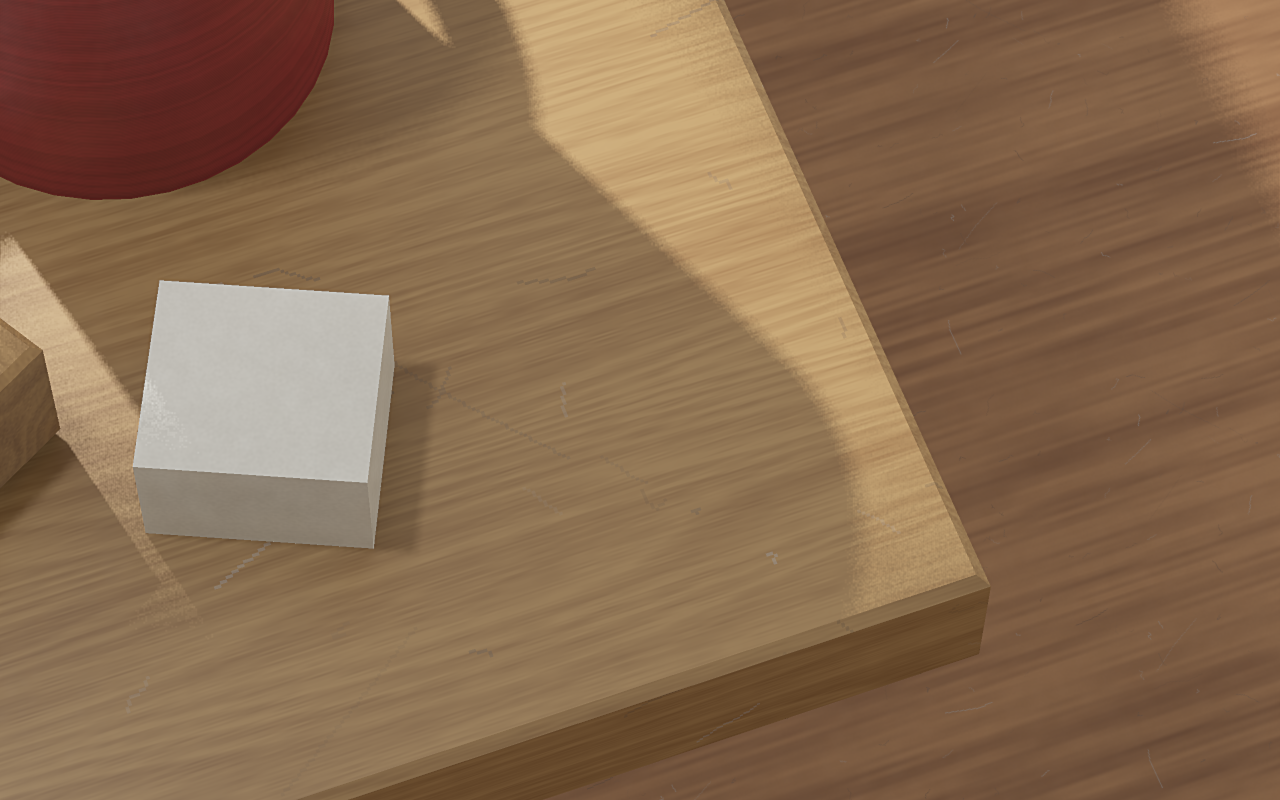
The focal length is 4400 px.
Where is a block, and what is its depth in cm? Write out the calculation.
Pixel: (265, 414)
Endpoints: (255, 540), (272, 288)
Apparent size = √((272 - 255)² + (540 - 288)²) = 253 px
True size ≈ 4.2 cm
Distance from the camera = focal length × true size / apparent size = 4400 × 4.2 / 253 = 73.0 cm
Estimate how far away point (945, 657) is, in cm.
74.7
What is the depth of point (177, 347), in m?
0.72
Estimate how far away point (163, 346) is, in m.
0.72
